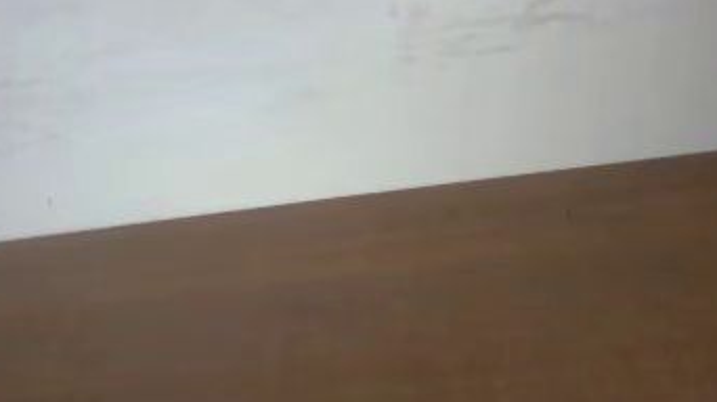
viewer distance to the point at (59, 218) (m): 0.665
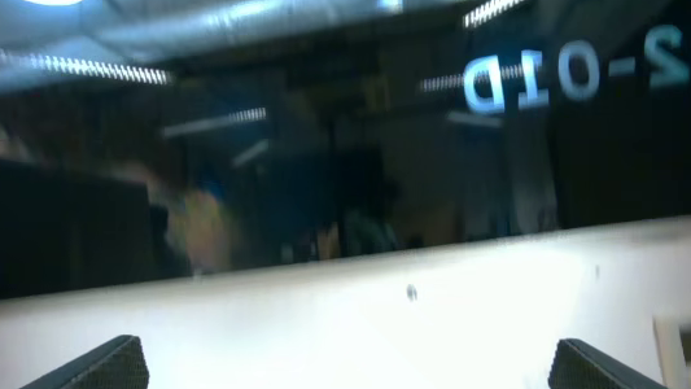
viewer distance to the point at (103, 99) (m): 0.822
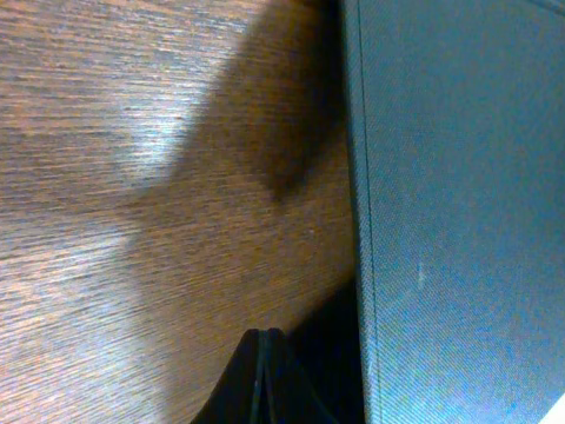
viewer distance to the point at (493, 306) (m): 0.139
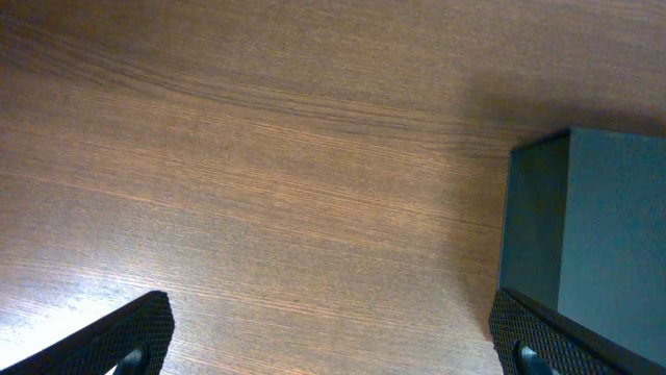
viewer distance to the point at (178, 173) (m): 0.319
